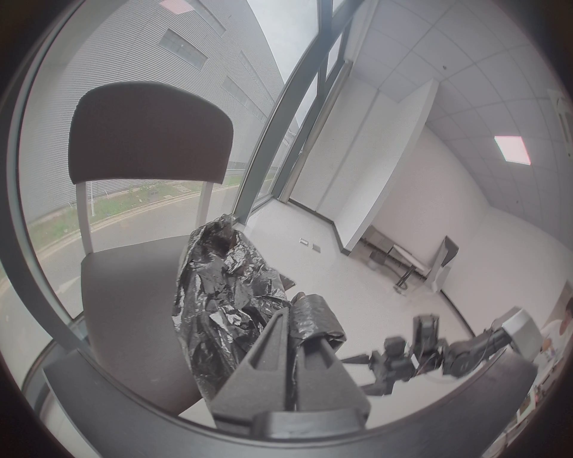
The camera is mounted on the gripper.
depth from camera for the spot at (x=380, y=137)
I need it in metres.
2.308 metres, roughly.
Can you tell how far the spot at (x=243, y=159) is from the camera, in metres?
1.157 metres from the camera.
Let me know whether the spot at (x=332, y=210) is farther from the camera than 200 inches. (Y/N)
N
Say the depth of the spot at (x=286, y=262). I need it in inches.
52.8 inches.
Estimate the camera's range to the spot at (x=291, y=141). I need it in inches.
Close to 93.9 inches.
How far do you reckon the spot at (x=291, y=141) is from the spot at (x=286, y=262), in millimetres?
roughly 2054 millimetres
